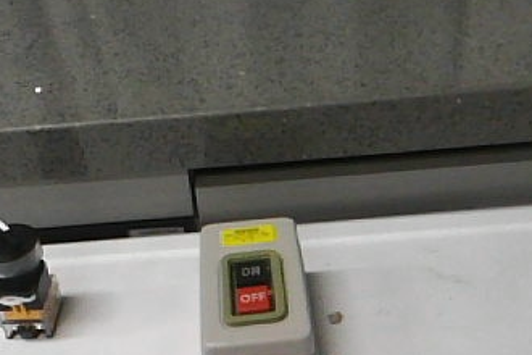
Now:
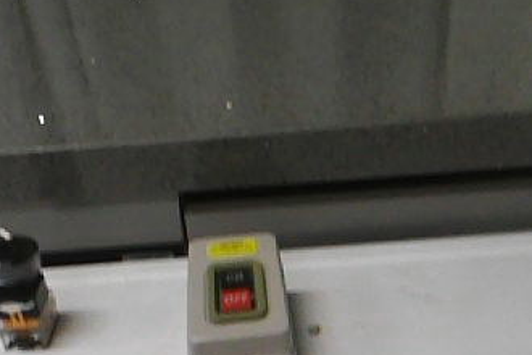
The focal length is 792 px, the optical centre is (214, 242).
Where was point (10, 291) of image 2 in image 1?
[10, 283]
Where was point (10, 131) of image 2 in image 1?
[4, 104]
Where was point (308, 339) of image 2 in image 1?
[329, 329]
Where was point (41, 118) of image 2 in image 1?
[37, 89]
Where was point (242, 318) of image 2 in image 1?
[260, 320]
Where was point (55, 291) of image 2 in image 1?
[58, 273]
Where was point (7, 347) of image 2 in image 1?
[9, 337]
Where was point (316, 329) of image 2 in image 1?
[338, 317]
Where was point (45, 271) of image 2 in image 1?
[47, 253]
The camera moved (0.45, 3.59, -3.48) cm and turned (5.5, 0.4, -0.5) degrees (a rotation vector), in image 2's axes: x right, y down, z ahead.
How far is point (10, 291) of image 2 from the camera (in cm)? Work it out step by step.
Same point in image 1: (10, 283)
Lens distortion: small
With the camera's turn undone = (10, 283) rotated by (-5.5, -0.4, 0.5) degrees = (1, 358)
Disparity in y = 358 - 291 = 67 px
Pixels from centre = 358 - 242 = 116 px
Depth = (focal length * move down - pixels from centre * move ahead) / disparity = (792 * 3.59 - 116 * (-3.48)) / 67 = (2843.28 - (-403.68)) / 67 = 3246.96 / 67 = 48.5 cm
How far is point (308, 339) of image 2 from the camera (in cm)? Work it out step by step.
Same point in image 1: (329, 329)
Lens distortion: small
With the camera's turn undone = (329, 329) rotated by (-5.5, -0.4, 0.5) degrees = (324, 408)
Disparity in y = 408 - 339 = 69 px
Pixels from centre = 408 - 242 = 166 px
Depth = (focal length * move down - pixels from centre * move ahead) / disparity = (792 * 3.59 - 166 * (-3.48)) / 69 = (2843.28 - (-577.68)) / 69 = 3420.96 / 69 = 49.6 cm
